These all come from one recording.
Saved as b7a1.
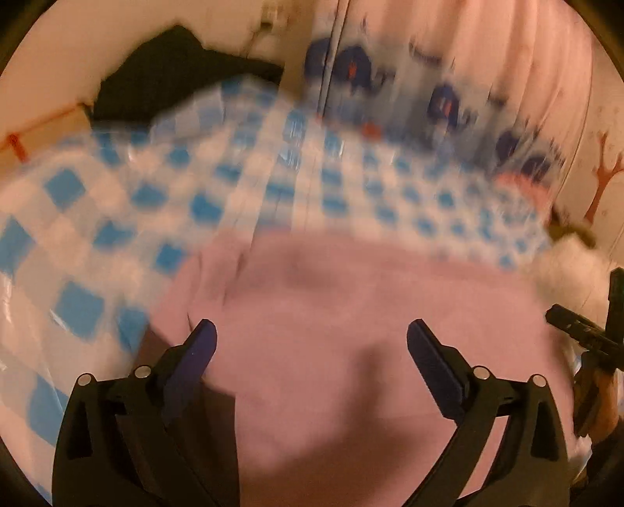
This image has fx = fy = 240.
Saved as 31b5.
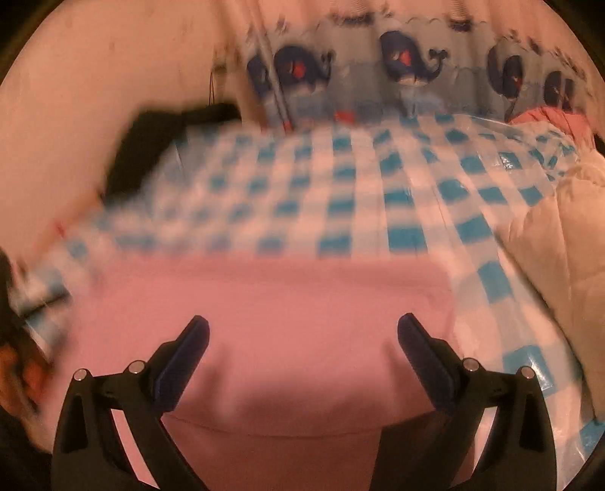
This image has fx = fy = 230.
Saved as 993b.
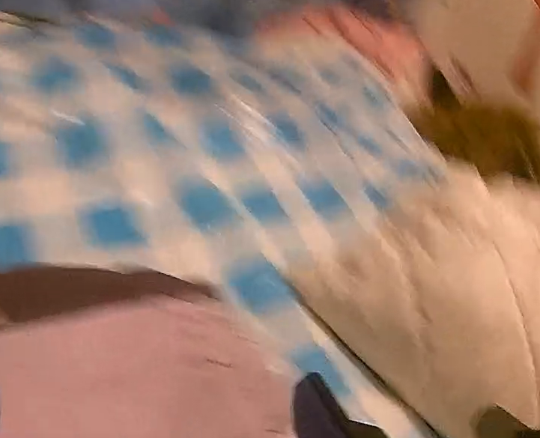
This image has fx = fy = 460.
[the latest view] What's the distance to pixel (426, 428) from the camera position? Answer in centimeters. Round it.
39 cm.

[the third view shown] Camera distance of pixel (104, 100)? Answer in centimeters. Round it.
50 cm.

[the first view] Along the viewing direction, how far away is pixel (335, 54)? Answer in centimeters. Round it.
63 cm.

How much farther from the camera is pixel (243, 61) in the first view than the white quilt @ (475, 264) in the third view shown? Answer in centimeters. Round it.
14 cm.

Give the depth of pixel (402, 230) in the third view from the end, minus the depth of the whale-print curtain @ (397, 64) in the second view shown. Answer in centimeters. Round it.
-10 cm.

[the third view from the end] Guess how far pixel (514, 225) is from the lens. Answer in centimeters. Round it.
60 cm.

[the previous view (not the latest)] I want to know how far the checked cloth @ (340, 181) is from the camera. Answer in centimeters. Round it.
49 cm.

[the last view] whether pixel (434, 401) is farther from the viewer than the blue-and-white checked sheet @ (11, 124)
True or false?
False.

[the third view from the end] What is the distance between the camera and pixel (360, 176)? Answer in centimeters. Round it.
55 cm.

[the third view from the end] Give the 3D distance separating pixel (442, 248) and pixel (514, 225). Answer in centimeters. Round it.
47 cm.

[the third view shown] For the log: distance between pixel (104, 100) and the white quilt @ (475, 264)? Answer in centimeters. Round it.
43 cm.

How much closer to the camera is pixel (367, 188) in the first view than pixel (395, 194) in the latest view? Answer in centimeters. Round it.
26 cm.

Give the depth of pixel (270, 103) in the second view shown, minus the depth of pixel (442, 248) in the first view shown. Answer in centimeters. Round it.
33 cm.

